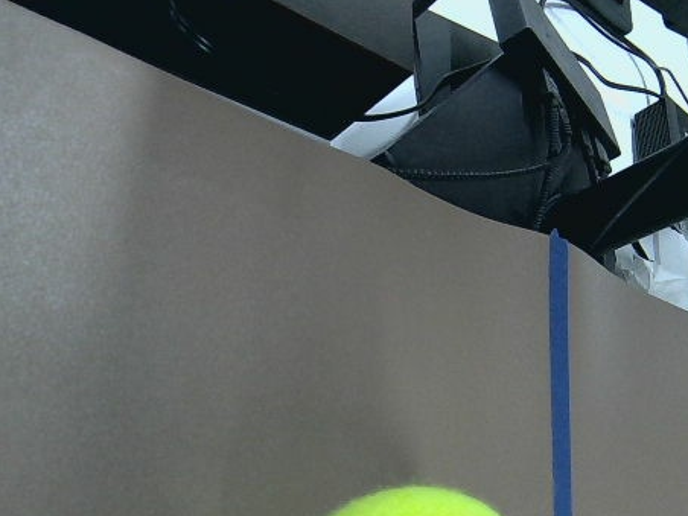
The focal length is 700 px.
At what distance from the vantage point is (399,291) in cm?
23.1

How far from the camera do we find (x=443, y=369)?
230 mm

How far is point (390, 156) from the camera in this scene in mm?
349

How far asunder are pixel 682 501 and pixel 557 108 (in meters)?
0.244

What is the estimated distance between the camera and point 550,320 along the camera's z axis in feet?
0.895

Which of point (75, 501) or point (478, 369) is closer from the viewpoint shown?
point (75, 501)

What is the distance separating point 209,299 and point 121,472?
0.164 feet

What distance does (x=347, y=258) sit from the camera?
22.2 cm

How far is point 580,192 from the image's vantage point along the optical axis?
41.1 centimetres

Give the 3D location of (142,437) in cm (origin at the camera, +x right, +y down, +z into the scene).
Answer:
(-4.7, 4.2, 16.5)

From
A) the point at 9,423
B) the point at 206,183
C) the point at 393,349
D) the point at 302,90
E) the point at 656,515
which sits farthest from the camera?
the point at 302,90

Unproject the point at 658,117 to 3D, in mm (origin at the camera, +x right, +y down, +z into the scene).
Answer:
(265, -118, 593)

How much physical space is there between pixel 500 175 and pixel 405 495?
9.14 inches

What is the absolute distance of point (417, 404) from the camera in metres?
0.218

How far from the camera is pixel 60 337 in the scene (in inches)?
6.37

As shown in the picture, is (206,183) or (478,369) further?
(478,369)

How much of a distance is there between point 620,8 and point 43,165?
617mm

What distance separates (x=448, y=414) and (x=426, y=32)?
300 mm

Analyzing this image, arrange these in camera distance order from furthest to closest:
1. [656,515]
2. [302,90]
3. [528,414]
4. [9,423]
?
[302,90]
[656,515]
[528,414]
[9,423]

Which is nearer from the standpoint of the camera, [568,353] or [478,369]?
[478,369]

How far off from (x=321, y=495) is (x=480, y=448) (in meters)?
0.065

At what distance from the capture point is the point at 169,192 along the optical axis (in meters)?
0.192

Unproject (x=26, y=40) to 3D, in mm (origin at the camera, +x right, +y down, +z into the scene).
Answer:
(-80, -55, 183)
